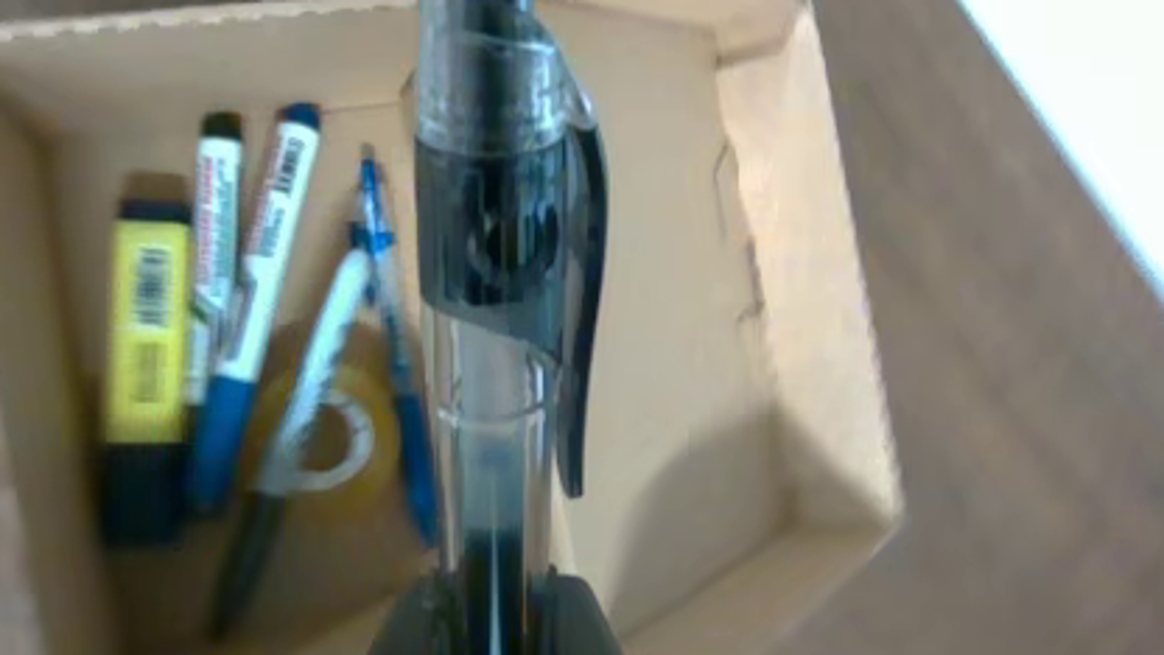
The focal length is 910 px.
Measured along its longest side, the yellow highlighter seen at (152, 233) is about 114 millimeters.
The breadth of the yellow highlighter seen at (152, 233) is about 24 millimeters.
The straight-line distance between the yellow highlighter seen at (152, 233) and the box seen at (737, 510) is 222 millimeters.
